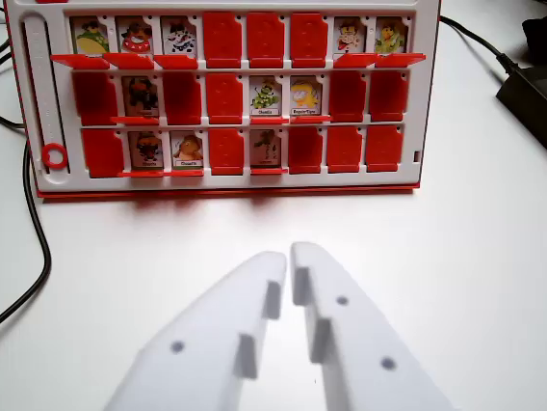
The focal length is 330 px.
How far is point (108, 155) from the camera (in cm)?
26.0
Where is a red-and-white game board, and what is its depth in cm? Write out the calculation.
Position in the image: (226, 96)
Opposite edges: (22, 98), (429, 98)
Apparent size = 429 − 22 = 407 px
True size ≈ 30.6 cm
Depth = focal length × true size ÷ apparent size = 330 × 30.6 ÷ 407 = 24.8 cm
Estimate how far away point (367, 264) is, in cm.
25.2
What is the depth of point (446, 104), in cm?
34.4
